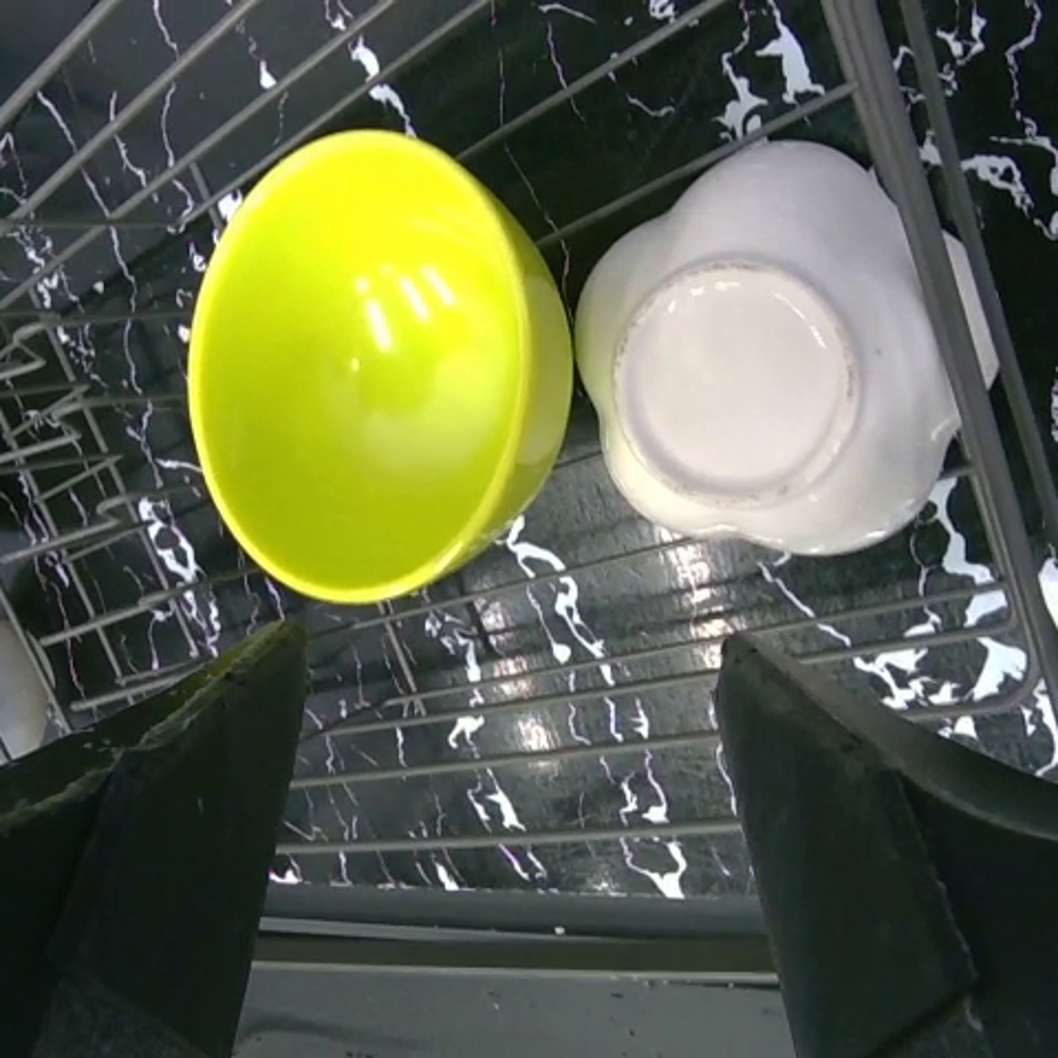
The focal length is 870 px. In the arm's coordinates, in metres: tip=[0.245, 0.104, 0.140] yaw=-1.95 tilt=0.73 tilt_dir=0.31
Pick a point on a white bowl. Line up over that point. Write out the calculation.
White bowl: pixel (765, 384)
Spot straight below the gripper: (662, 526)
Error right in the picture ≈ 0.025 m
Error up in the picture ≈ 0.038 m
Picture right, in the arm's axes = (cos(yaw), sin(yaw)) = (cos(-1.95), sin(-1.95)) = (-0.370, -0.929)
Picture up, in the arm's axes = (-sin(yaw), cos(yaw)) = (0.929, -0.370)
Move = error right * picture right + error up * picture up = 0.025 * (-0.370, -0.929) + 0.038 * (0.929, -0.370) = (0.026, -0.037) m
Target = tip + move = (0.245, 0.104) + (0.026, -0.037) = (0.271, 0.067) m
Distance to move = sqrt(0.026^2 + (-0.037)^2) = 0.045 m
Lined up before moving (within 0.02 m)? 0.045 >= 0.02, so no
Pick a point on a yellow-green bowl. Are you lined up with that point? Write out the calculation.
Yellow-green bowl: pixel (384, 351)
Spot straight below the gripper: (662, 526)
Error right in the picture ≈ -0.087 m
Error up in the picture ≈ 0.037 m
Picture right, in the arm's axes = (cos(yaw), sin(yaw)) = (cos(-1.95), sin(-1.95)) = (-0.370, -0.929)
Picture up, in the arm's axes = (-sin(yaw), cos(yaw)) = (0.929, -0.370)
Move = error right * picture right + error up * picture up = -0.087 * (-0.370, -0.929) + 0.037 * (0.929, -0.370) = (0.067, 0.067) m
Target = tip + move = (0.245, 0.104) + (0.067, 0.067) = (0.312, 0.171) m
Distance to move = sqrt(0.067^2 + 0.067^2) = 0.095 m
Lined up (within 0.02 m)? 0.095 >= 0.02, so no
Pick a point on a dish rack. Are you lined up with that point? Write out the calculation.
Dish rack: pixel (3, 329)
Spot straight below the gripper: (662, 526)
Error right in the picture ≈ -0.331 m
Error up in the picture ≈ 0.032 m
Picture right, in the arm's axes = (cos(yaw), sin(yaw)) = (cos(-1.95), sin(-1.95)) = (-0.370, -0.929)
Picture up, in the arm's axes = (-sin(yaw), cos(yaw)) = (0.929, -0.370)
Move = error right * picture right + error up * picture up = -0.331 * (-0.370, -0.929) + 0.032 * (0.929, -0.370) = (0.152, 0.296) m
Target = tip + move = (0.245, 0.104) + (0.152, 0.296) = (0.397, 0.400) m
Distance to move = sqrt(0.152^2 + 0.296^2) = 0.333 m
Lined up (within 0.02 m)? 0.333 >= 0.02, so no
